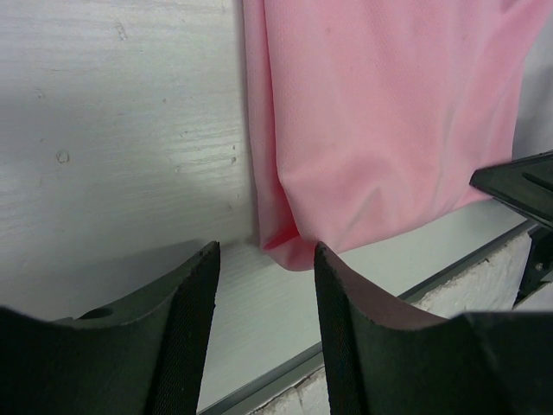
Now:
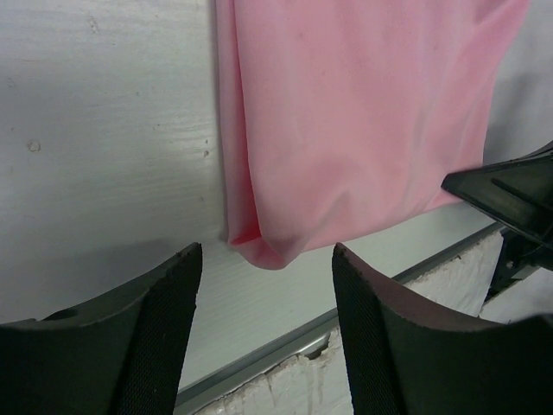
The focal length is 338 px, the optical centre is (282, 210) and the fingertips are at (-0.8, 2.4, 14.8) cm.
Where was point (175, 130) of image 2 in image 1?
[202, 137]
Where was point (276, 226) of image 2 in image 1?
[308, 227]
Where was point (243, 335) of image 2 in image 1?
[272, 347]
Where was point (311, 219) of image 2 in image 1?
[343, 219]
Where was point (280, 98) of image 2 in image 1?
[308, 99]
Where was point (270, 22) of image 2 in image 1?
[298, 22]
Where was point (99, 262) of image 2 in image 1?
[128, 272]
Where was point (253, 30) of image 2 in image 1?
[281, 30]
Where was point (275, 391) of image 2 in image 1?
[305, 405]
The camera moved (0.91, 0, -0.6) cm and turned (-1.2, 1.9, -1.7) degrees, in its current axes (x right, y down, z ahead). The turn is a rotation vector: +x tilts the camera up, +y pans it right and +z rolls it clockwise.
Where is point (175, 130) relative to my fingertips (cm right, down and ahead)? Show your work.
Match in image 1: (202, 137)
Lens distortion: small
With the camera's turn undone = (202, 137) rotated by (1.2, -1.9, 1.7) degrees = (192, 126)
Parallax in x = 192 − 175 = 17 px
Pixels from centre = 192 − 282 = -90 px
Depth = (focal length × move right − pixels from centre × move ahead) ÷ parallax = (338 × 0.91 − (-90) × (-0.6)) ÷ 17 = (307.58 − 54) ÷ 17 = 253.58 ÷ 17 = 14.9 cm
Right of the camera = (x − centre x) × depth ÷ focal length = (175 − 282) × 14.9 ÷ 338 = -4.7 cm
Down from the camera = (y − centre y) × depth ÷ focal length = (130 − 210) × 14.9 ÷ 338 = -3.5 cm
From the fingertips = (right, down, depth) − fingertips = (-4.7, -3.5, 14.9) − (-0.8, 2.4, 14.8) = (-3.9, -5.9, 0.1) cm
Would the fingertips close on that exact spot? no
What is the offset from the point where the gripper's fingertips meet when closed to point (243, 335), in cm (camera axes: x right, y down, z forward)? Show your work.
Match in image 1: (272, 347)
Lens distortion: small
With the camera's turn undone = (272, 347) rotated by (1.2, -1.9, 1.7) degrees = (257, 339)
Parallax in x = 257 − 243 = 14 px
Pixels from centre = 257 − 282 = -25 px
Depth = (focal length × move right − pixels from centre × move ahead) ÷ parallax = (338 × 0.91 − (-25) × (-0.6)) ÷ 14 = (307.58 − 15) ÷ 14 = 292.58 ÷ 14 = 20.9 cm
Right of the camera = (x − centre x) × depth ÷ focal length = (243 − 282) × 20.9 ÷ 338 = -2.4 cm
Down from the camera = (y − centre y) × depth ÷ focal length = (335 − 210) × 20.9 ÷ 338 = 7.7 cm
From the fingertips = (right, down, depth) − fingertips = (-2.4, 7.7, 20.9) − (-0.8, 2.4, 14.8) = (-1.6, 5.3, 6.1) cm
Would the fingertips close on that exact spot? no
